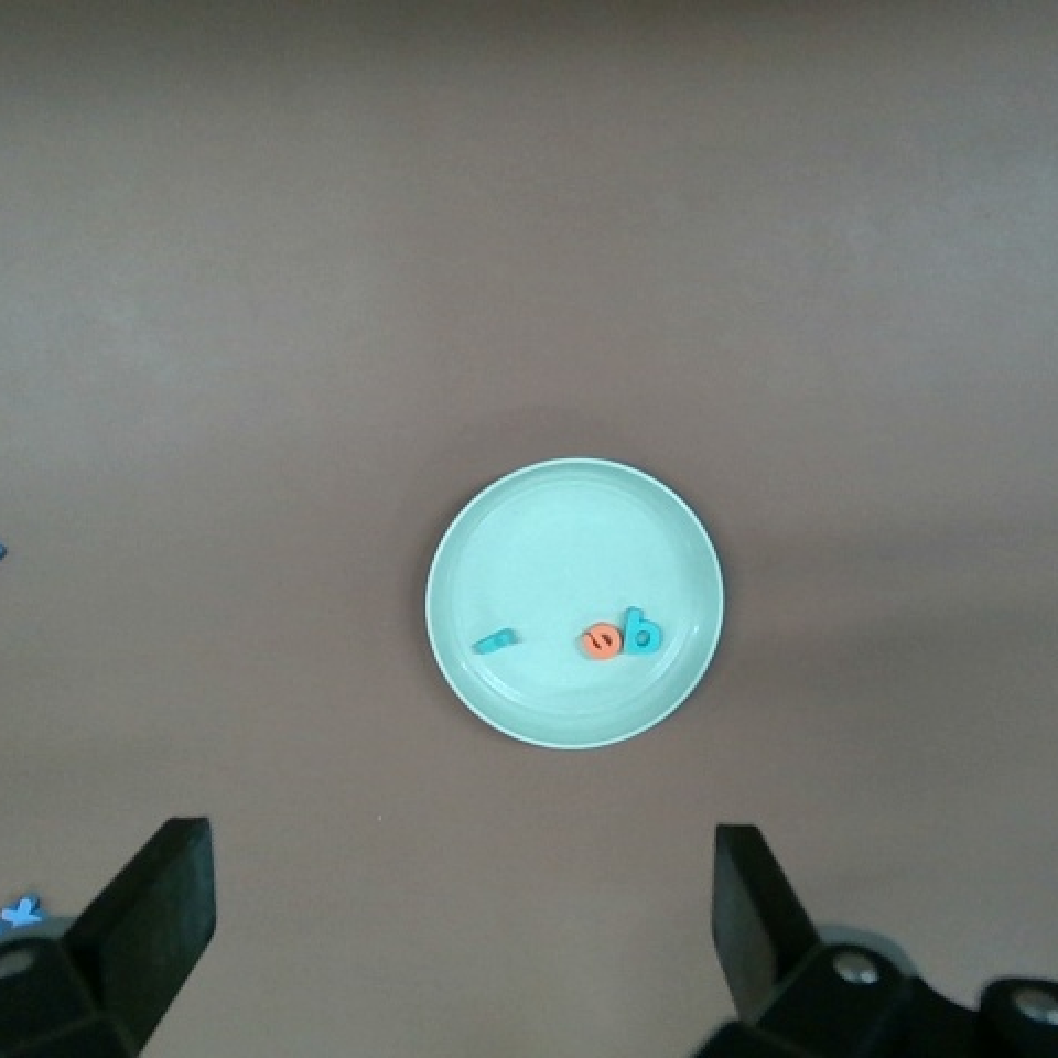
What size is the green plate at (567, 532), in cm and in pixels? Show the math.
Real span ≈ 20.1 cm
Edges: (424, 603), (724, 603)
Span in the image = 724 - 424 = 300 px
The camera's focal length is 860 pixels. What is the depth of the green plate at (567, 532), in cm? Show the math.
Distance from the camera = focal length * real span / span in the image = 860 * 20.1 / 300 = 57.6 cm
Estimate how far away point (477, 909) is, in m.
0.625
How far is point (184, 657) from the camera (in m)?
0.590
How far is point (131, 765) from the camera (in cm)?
60.0
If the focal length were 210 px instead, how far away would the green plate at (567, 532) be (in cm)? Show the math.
Distance from the camera = focal length * real span / span in the image = 210 * 20.1 / 300 = 14.1 cm
